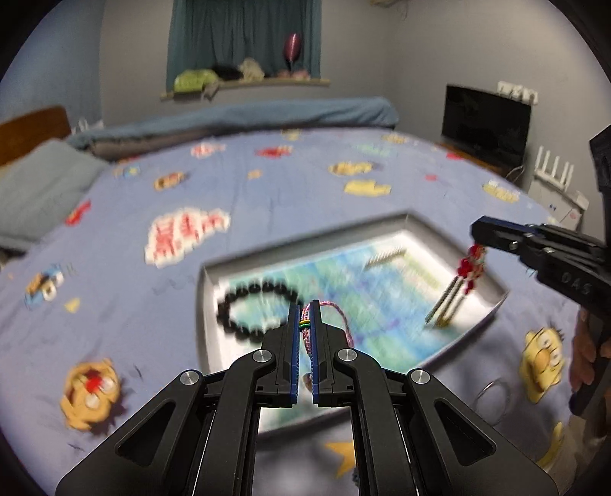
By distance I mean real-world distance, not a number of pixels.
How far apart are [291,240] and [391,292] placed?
13.0 centimetres

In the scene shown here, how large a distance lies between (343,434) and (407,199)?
1.378ft

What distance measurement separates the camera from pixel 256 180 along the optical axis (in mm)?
516

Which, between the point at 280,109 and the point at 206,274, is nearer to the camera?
the point at 206,274

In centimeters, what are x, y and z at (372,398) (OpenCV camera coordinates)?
(1.8, 4.0, 5.3)

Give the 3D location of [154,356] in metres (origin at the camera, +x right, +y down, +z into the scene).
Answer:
(-0.149, 0.103, 0.181)

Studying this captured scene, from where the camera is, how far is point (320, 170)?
56.5 centimetres

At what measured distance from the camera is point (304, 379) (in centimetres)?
17.6

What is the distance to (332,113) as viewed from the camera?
1.048 meters

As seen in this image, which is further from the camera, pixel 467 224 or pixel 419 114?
pixel 419 114

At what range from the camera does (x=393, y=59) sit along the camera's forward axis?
1.687 m

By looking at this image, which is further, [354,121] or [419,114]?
[419,114]

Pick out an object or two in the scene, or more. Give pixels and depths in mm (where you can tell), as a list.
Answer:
- dark monitor [485, 126]: 1031 mm
- black beaded bracelet [254, 309]
- pink braided cord bracelet [306, 324]
- thin metal ring [493, 401]
- blue cartoon-print bedsheet [267, 183]: 502 mm

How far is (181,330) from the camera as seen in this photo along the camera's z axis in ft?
0.687

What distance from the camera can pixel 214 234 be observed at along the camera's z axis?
0.346 metres

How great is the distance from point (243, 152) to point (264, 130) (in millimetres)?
367

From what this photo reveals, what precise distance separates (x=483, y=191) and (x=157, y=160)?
1.087m

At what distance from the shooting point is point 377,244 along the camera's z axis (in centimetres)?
31.1
